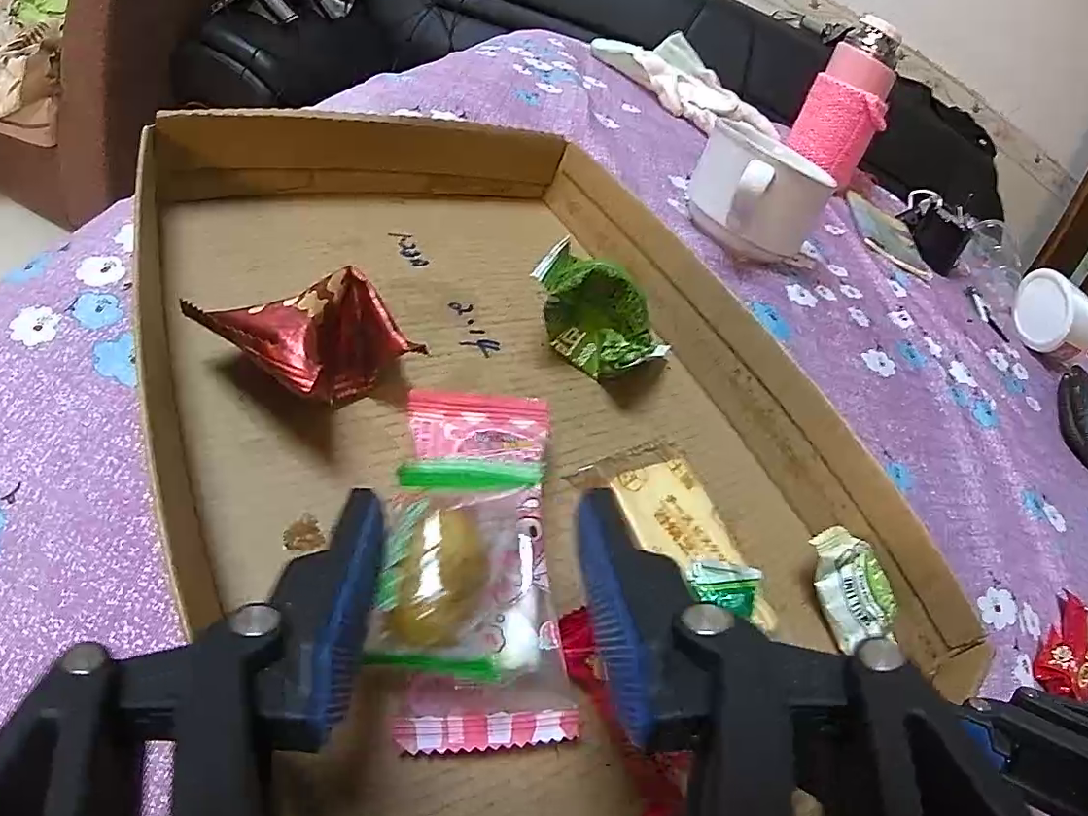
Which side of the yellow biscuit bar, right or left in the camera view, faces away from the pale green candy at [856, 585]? Left
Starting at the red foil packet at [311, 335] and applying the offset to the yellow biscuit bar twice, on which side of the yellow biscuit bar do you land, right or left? Right
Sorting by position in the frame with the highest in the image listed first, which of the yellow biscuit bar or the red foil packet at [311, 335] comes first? The red foil packet
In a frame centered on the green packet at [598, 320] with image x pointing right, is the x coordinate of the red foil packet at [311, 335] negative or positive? Negative
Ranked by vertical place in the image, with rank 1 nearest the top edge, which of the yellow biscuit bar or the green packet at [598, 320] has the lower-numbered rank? The green packet
